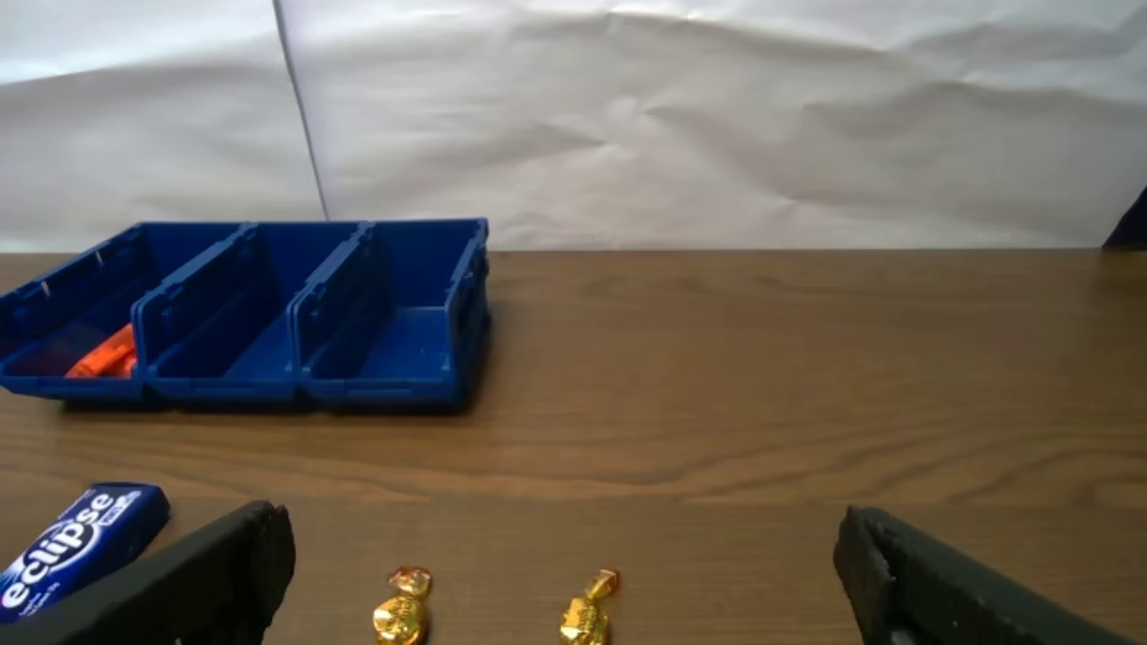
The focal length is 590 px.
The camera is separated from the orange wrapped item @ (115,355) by 39.7 centimetres.
